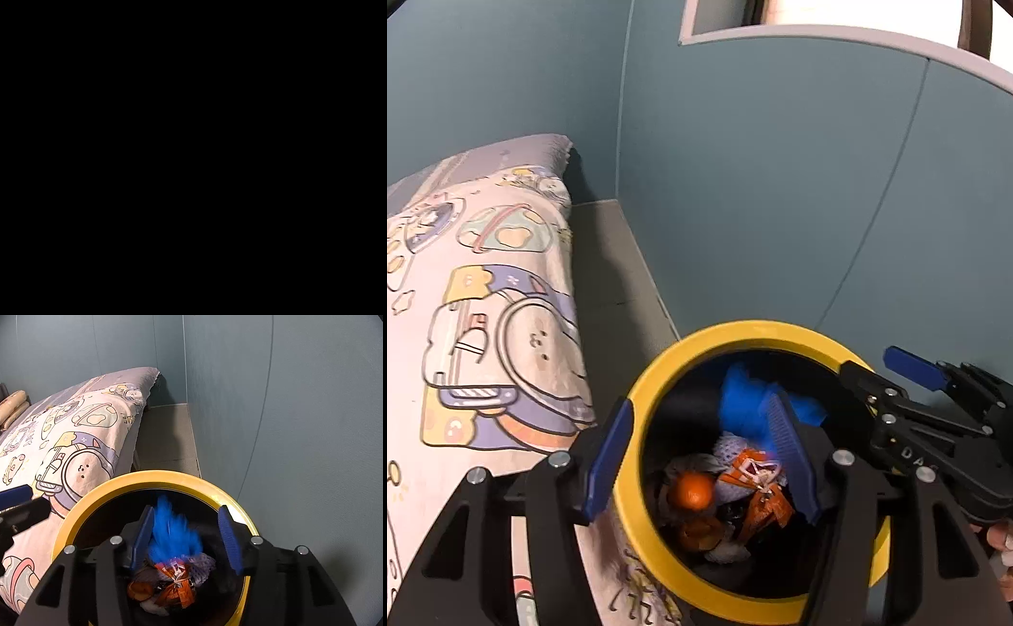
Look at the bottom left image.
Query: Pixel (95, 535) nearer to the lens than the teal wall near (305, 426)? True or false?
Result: False
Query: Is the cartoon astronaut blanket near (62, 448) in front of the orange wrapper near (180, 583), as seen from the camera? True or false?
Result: False
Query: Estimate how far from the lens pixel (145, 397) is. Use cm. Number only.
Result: 86.3
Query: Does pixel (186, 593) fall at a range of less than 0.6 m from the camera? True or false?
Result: True
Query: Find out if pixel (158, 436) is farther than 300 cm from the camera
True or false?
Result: False
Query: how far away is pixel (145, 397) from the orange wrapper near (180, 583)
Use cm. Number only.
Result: 91.9
